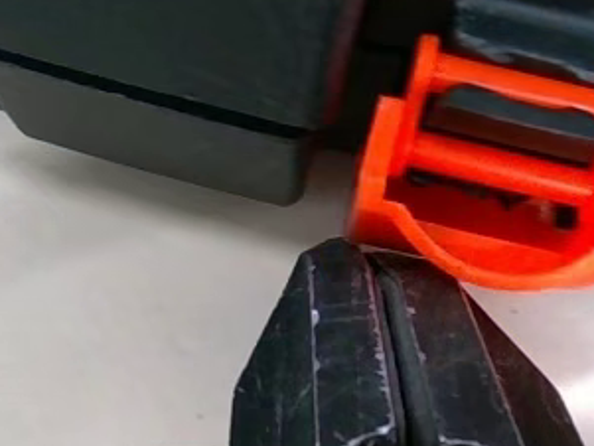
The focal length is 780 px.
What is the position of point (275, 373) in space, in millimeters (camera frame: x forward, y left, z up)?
(69, 2, -13)

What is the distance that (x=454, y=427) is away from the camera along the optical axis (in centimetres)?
6.1

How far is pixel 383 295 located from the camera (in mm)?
82

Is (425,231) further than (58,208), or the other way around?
(58,208)

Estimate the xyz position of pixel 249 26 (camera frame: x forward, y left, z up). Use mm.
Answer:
(66, 4, 16)

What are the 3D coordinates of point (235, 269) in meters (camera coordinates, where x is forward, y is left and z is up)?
(0.109, 0.008, -0.006)

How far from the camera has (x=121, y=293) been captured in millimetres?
106

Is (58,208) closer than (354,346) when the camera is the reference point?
No

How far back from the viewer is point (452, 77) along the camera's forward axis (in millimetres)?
70

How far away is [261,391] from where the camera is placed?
68 mm

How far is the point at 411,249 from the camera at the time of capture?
0.085 meters

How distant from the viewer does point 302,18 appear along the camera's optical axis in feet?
0.211

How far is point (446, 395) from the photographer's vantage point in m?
0.065

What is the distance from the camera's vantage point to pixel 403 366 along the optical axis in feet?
0.231

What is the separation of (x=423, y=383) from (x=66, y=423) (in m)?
0.053

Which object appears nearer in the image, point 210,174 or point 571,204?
point 571,204

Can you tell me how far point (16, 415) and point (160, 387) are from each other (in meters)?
0.018

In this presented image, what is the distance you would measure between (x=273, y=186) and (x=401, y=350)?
0.119 feet
